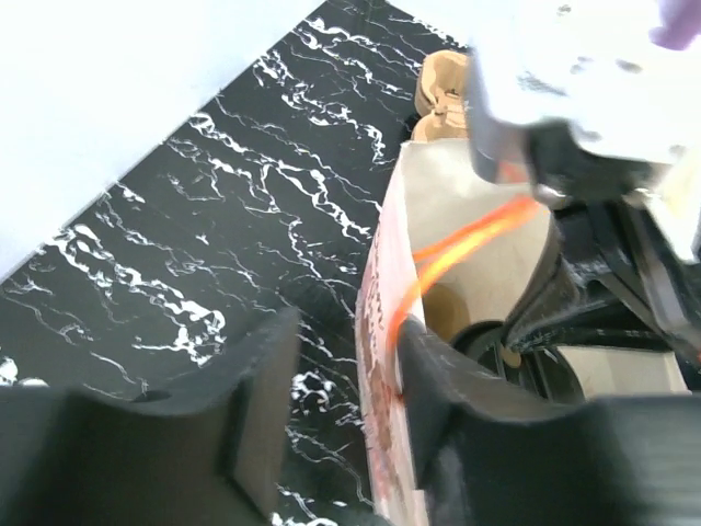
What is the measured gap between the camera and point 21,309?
43.2 cm

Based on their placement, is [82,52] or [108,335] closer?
[82,52]

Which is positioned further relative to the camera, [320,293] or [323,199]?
[323,199]

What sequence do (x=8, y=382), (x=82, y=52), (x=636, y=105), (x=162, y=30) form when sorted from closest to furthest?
1. (x=636, y=105)
2. (x=82, y=52)
3. (x=8, y=382)
4. (x=162, y=30)

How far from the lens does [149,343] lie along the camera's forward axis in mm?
433

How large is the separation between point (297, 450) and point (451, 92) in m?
0.596

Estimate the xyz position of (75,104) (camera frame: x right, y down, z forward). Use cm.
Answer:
(-26.5, -15.5, 40.5)

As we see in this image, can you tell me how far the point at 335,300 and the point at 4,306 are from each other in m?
0.339

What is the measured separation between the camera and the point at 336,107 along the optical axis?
591mm

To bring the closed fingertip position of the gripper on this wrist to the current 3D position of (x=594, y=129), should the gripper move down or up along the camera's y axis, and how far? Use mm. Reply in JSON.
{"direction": "up", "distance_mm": 48}

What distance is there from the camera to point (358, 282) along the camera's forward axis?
487mm

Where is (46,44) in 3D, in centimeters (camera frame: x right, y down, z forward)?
(-25.5, -18.6, 35.3)

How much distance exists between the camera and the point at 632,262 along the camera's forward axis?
0.130m

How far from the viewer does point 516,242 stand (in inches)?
12.93

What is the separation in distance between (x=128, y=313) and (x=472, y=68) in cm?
43.5

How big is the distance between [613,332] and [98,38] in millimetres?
469

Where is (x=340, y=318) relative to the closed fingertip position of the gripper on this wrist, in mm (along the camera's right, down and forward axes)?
(-11, 37, 318)

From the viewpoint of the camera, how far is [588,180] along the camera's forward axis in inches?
3.92

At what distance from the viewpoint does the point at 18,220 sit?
421 mm

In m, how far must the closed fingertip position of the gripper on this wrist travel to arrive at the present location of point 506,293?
0.250

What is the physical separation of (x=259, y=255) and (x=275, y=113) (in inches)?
8.41

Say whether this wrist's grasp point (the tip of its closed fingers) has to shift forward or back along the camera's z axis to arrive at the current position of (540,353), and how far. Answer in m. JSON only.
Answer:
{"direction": "forward", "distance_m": 0.087}

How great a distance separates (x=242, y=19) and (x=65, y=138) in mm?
270

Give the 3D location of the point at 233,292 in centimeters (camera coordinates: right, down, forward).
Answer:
(-12.9, 2.7, 46.6)

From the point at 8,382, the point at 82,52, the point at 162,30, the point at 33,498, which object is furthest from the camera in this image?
the point at 162,30

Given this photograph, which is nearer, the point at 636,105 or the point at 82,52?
the point at 636,105

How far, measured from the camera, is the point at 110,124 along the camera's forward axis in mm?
453
